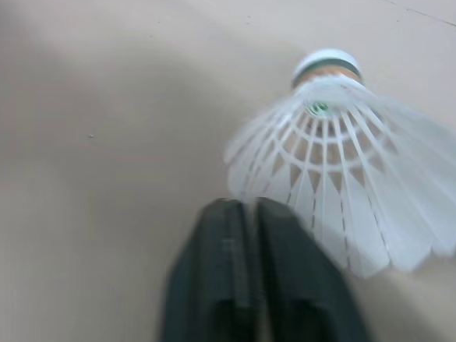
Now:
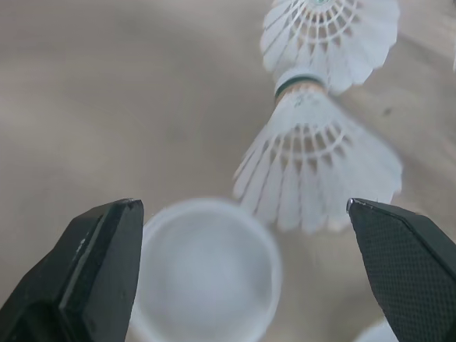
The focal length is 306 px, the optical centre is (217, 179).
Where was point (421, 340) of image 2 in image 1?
on the gripper
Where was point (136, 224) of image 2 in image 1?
on the gripper
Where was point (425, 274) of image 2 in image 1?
on the gripper
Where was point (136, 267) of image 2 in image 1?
on the gripper
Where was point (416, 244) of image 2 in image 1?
on the gripper
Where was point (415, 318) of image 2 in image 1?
on the gripper
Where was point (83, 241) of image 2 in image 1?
on the gripper
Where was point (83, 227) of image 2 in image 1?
on the gripper
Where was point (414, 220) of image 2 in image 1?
on the gripper
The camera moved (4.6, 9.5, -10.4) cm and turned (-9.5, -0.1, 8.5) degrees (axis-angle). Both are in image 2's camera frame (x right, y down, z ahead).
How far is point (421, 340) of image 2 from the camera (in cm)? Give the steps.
Match in image 1: it moves with the camera, so can't triangulate
Estimated depth ≈ 6.7 cm
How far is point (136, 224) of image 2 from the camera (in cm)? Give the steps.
Match in image 1: it moves with the camera, so can't triangulate
Estimated depth ≈ 9.3 cm
